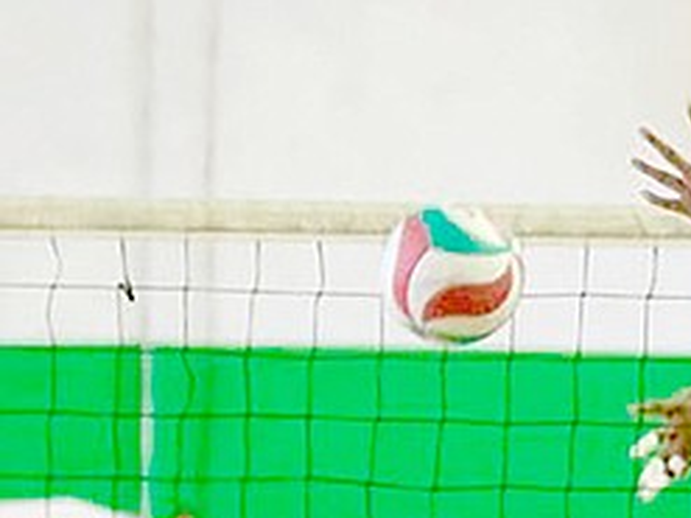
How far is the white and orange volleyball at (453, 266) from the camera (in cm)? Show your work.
Edges: (452, 206), (452, 344)
True size ~ 24.8 cm
Apparent size = 344 - 206 = 138 px
Focal length ~ 6340 px
Distance = focal length * true size / apparent size = 6340 * 24.8 / 138 = 1139.4 cm
